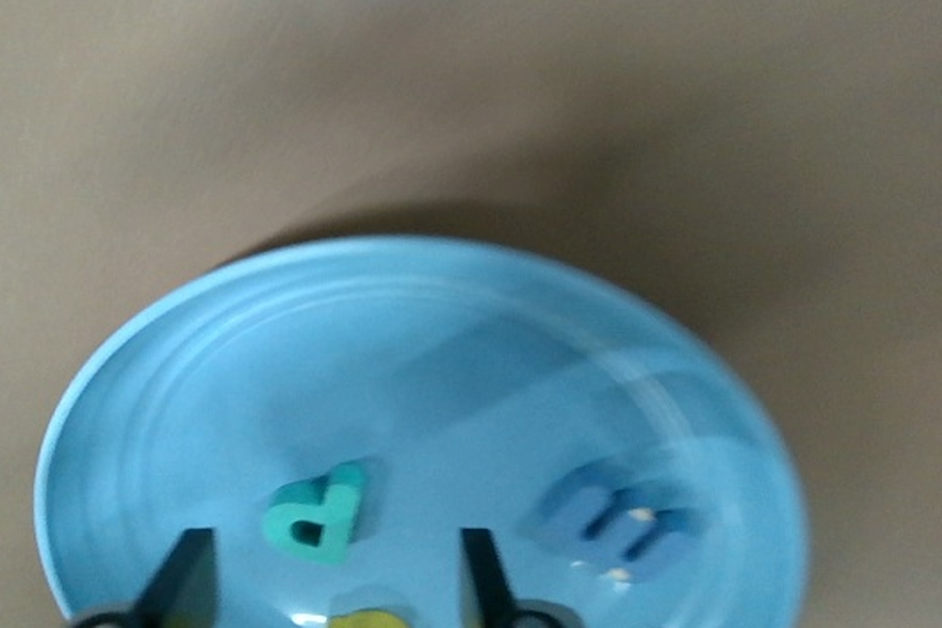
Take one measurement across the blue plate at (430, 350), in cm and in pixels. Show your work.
Real size ≈ 17.9 cm
Edge pixels: (36, 478), (795, 478)
Apparent size = 795 − 36 = 759 px
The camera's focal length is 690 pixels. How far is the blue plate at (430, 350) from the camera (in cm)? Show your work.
Distance from the camera = focal length × real size / apparent size = 690 × 17.9 / 759 = 16.3 cm
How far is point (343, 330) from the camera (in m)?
0.17
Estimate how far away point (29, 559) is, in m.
0.22
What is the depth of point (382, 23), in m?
0.15
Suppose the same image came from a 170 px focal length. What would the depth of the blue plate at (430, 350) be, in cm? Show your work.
Distance from the camera = focal length × real size / apparent size = 170 × 17.9 / 759 = 4.0 cm
